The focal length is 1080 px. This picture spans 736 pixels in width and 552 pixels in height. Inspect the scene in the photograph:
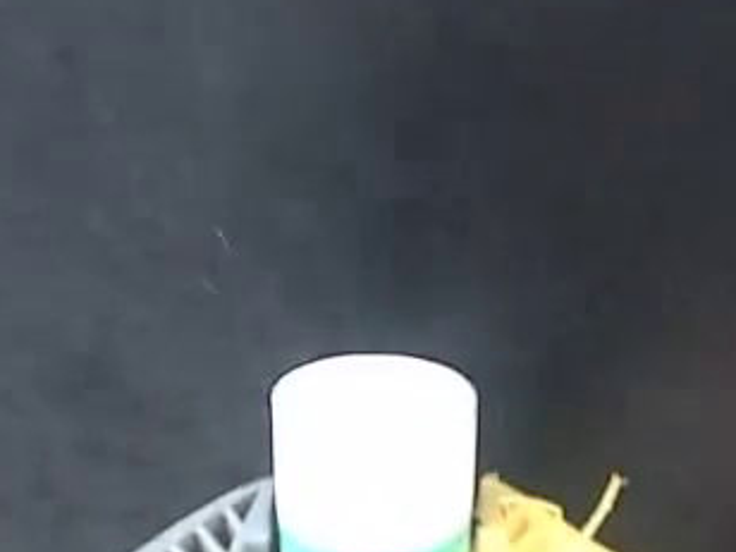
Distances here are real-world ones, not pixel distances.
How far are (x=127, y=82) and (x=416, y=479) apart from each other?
6.8cm

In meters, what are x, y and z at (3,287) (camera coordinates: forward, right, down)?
(0.155, -0.052, 0.002)

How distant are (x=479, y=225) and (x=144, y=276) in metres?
0.048

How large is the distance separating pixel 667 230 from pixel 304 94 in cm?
5.4

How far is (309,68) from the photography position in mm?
145

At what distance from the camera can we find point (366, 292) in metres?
0.154

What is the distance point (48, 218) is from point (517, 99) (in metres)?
0.067

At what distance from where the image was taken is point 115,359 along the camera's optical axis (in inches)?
6.21

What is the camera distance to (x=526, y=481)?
6.49 inches

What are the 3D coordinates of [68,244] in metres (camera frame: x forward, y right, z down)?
(0.153, -0.042, -0.004)

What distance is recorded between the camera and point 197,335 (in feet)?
0.513

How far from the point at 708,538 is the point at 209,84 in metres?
0.100

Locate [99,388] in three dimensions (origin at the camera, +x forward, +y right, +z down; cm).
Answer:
(15.9, -3.9, 1.6)

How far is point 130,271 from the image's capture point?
15.4cm

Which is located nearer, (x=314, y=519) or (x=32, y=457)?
(x=314, y=519)

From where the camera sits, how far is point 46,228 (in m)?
0.152

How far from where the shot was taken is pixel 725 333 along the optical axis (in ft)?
0.507

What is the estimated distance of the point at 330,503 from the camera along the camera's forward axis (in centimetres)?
11.5

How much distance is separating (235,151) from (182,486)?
5.2cm
